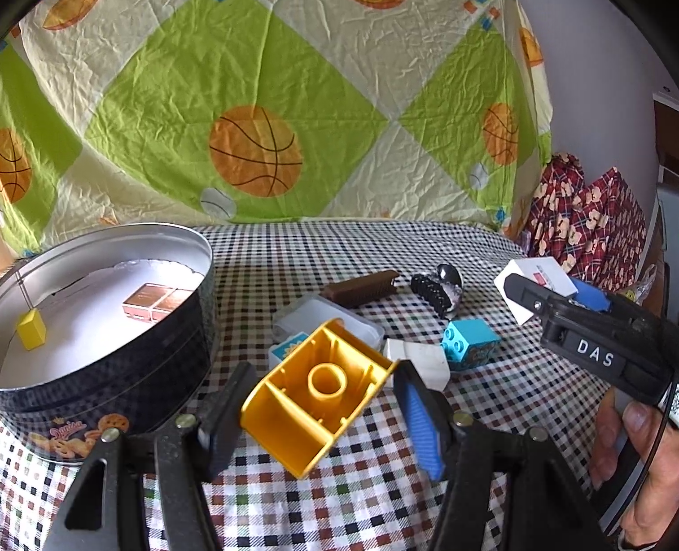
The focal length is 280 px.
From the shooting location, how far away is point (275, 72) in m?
0.34

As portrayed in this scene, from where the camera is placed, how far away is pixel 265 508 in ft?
0.32

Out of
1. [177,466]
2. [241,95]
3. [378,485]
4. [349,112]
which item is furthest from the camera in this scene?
[349,112]

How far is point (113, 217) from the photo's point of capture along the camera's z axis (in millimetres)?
360

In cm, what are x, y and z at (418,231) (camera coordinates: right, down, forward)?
(15.8, -8.9, 53.1)

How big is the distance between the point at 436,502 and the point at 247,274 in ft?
0.96

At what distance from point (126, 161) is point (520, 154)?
87.9 centimetres

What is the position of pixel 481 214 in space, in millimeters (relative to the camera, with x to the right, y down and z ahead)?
(346, -153, 596)

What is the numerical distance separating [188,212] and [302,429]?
1.495 feet

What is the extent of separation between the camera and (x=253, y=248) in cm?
38.1

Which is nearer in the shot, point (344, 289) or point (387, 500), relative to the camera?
point (387, 500)

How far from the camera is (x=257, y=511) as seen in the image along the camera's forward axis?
9.5 centimetres

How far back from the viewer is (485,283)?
375 millimetres

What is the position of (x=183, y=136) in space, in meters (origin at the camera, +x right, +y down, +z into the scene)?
(-0.237, -0.223, 0.338)

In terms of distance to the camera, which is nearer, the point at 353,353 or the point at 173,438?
the point at 173,438

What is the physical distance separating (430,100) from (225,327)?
53.1 centimetres

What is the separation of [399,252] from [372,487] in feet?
1.16

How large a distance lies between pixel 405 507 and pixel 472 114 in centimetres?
66.3

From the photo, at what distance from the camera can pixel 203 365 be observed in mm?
166

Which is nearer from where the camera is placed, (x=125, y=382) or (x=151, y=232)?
(x=125, y=382)

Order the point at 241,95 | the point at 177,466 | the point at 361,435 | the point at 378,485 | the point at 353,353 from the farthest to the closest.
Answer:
the point at 241,95 → the point at 361,435 → the point at 378,485 → the point at 353,353 → the point at 177,466

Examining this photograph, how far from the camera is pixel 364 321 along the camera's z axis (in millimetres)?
221

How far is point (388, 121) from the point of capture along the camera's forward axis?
44.3cm
